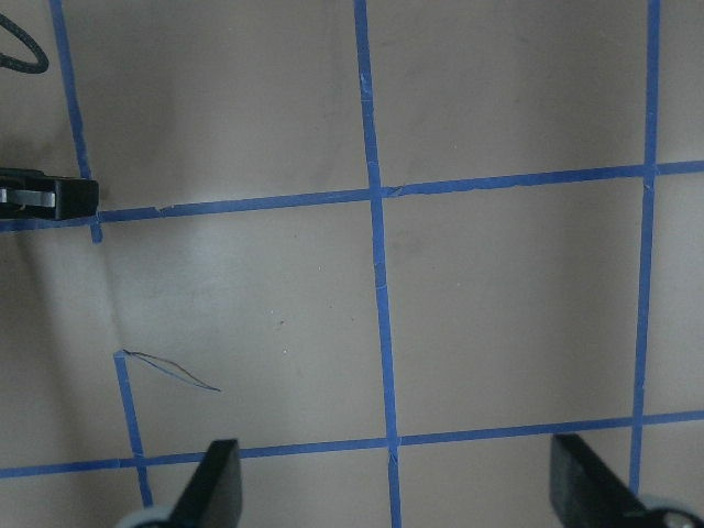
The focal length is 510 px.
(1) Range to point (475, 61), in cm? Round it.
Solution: 42 cm.
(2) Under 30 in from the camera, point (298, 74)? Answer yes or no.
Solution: yes
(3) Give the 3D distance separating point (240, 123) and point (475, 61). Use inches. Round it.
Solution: Roughly 8 in.
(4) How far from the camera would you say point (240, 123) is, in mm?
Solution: Roughly 431 mm from the viewpoint.
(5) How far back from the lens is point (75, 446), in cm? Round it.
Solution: 49 cm from the camera.
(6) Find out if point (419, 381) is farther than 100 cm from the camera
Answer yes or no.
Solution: no
